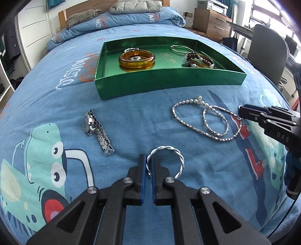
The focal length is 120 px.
**Give the depth of the steel watch at 88,122 relative to the camera. Reply in plain English.**
12.4 centimeters.

**Relative to the camera, is the spot at pixel 67,180 farther off than the green tray at 169,83?**
No.

**How much farther than the spot at pixel 220,97 is the spot at pixel 140,69 from the camera? Reply in plain English.**
Close to 3.6 centimeters.

**Identify the one closer to the camera: the spot at pixel 185,206 or the spot at pixel 149,57. Reply in plain English.**
The spot at pixel 185,206 is closer to the camera.

**What's the z-distance of the spot at pixel 106,195 from the camera? Reply in plain English.**
That's 6.5 centimeters.

